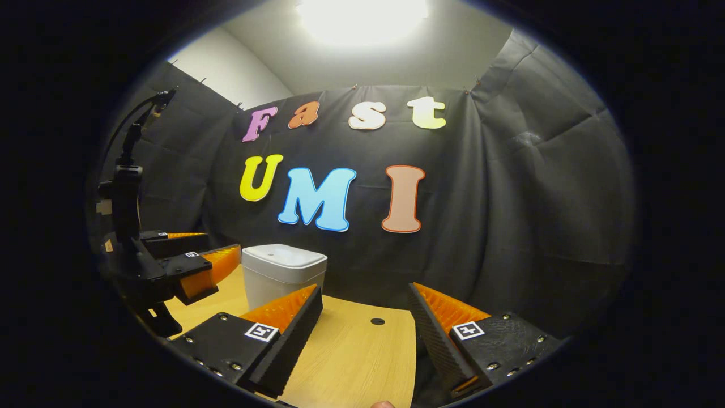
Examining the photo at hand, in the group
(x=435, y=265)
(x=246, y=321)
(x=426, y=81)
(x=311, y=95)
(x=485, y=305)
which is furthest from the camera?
(x=426, y=81)

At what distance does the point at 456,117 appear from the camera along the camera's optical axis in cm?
69.1

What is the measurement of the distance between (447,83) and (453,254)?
212.4cm

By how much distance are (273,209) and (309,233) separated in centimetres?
25.5

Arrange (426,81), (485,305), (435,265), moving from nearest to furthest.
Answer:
(485,305), (435,265), (426,81)

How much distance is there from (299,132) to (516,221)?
1.102m

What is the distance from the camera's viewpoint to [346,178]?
74.6cm

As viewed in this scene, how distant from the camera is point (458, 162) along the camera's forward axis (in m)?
0.665

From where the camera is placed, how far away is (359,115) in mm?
807

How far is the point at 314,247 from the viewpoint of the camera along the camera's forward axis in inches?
29.49

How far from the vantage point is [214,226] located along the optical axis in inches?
36.19

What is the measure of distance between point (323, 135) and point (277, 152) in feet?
0.936

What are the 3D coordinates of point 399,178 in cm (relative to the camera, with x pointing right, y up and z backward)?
(13.9, 13.9, -70.3)

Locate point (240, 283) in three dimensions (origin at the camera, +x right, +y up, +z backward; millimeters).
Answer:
(-590, -399, -635)

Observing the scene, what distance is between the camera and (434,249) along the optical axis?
25.98 inches

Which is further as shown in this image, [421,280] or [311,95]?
[311,95]

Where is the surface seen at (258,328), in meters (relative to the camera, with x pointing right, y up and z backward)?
(-0.054, -0.069, -0.060)

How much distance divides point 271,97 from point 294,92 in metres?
0.503

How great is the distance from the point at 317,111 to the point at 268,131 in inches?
14.02

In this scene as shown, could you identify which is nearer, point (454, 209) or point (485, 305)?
point (485, 305)

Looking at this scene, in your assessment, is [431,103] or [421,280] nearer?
[421,280]

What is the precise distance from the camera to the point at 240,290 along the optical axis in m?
0.567

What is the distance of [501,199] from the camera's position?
51.8cm
